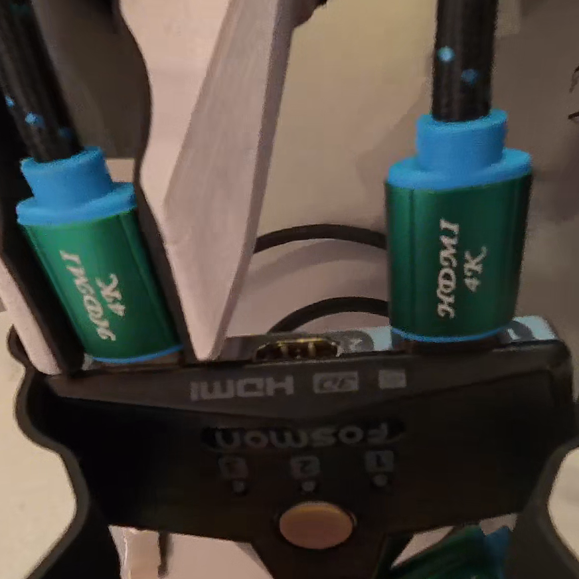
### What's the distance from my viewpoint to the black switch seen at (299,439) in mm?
89

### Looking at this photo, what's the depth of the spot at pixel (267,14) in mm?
76

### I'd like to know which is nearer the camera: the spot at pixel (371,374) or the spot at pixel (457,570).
spot at pixel (371,374)

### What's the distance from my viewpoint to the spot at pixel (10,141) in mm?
89

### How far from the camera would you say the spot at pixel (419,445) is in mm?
89

